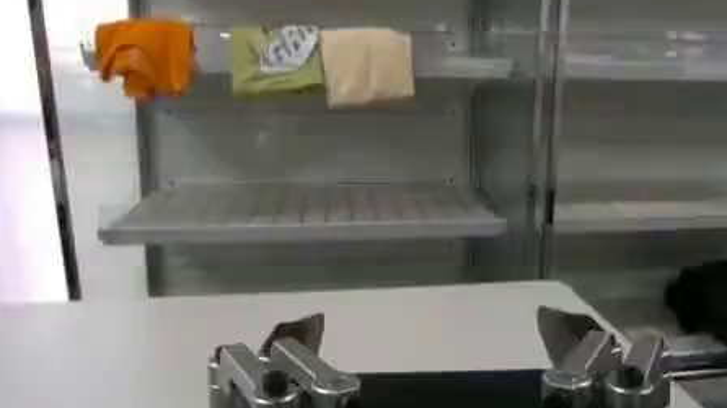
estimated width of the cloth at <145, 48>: 18.3 cm
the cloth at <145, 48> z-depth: 107.2 cm
